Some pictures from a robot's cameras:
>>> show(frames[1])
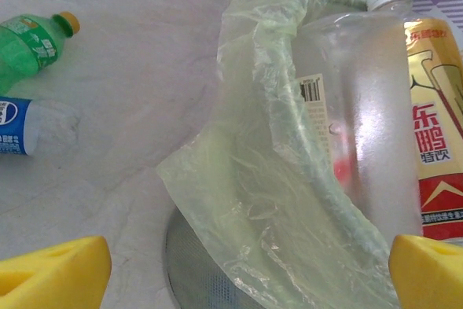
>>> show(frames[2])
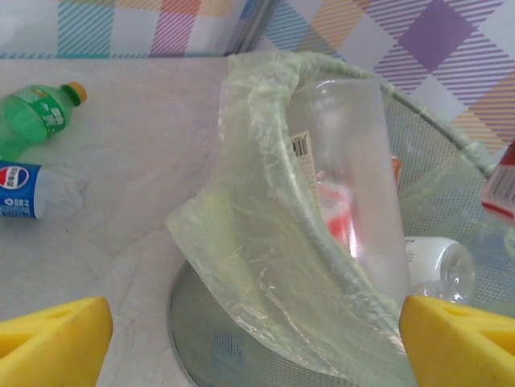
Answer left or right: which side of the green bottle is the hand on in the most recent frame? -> right
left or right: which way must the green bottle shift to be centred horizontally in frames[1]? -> right
